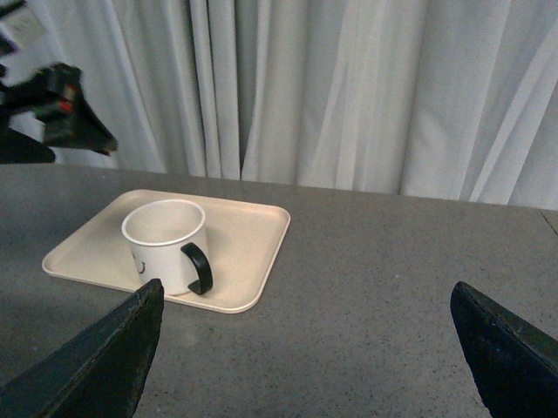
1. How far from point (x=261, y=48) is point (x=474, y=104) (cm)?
31.6 centimetres
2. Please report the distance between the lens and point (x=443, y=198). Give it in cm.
59.3 centimetres
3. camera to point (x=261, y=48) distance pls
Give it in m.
0.518 metres
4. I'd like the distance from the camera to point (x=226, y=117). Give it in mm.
605 millimetres
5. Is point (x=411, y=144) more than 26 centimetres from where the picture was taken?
yes
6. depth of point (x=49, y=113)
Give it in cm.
29.5 centimetres
